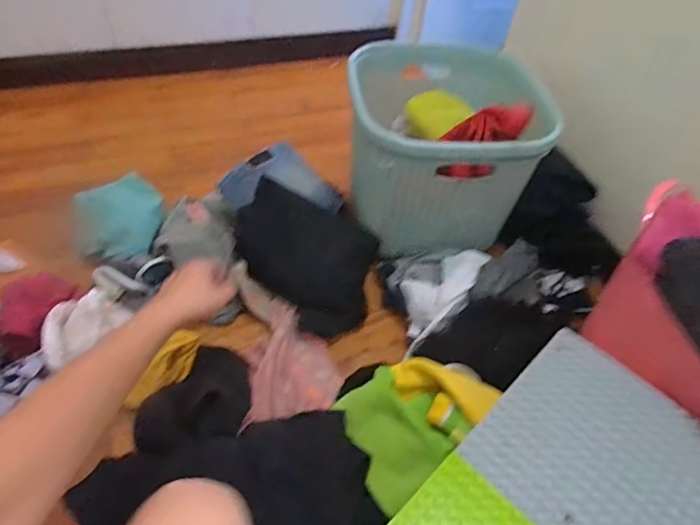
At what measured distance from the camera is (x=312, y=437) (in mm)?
699

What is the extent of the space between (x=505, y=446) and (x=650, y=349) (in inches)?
12.51

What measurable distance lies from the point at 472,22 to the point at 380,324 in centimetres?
127.1

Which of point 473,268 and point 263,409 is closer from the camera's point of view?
point 263,409

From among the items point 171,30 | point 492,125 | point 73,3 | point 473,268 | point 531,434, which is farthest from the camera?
point 171,30

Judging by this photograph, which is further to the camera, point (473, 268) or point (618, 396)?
point (473, 268)

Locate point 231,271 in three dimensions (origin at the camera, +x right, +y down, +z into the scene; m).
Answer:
(-0.230, 0.018, 0.902)

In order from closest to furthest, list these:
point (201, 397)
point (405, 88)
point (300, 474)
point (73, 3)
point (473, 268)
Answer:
1. point (300, 474)
2. point (201, 397)
3. point (473, 268)
4. point (405, 88)
5. point (73, 3)

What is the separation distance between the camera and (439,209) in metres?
0.958

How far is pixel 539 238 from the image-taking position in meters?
1.166

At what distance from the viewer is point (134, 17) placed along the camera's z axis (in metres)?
1.473

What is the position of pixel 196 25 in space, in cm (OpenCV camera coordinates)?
(-51.7, -80.0, 157.2)

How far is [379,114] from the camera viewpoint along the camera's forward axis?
3.606ft

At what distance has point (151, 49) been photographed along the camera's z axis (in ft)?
5.140

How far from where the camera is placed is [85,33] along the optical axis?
1.429m

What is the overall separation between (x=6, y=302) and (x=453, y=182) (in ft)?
2.850

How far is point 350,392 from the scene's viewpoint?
0.753 metres

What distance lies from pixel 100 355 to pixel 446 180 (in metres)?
0.693

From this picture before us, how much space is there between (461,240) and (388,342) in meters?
0.285

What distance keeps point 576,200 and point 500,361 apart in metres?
0.466

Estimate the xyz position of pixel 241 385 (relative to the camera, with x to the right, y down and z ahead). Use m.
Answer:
(-0.175, 0.197, 0.744)

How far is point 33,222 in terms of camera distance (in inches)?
49.07

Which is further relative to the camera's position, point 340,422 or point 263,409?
point 263,409
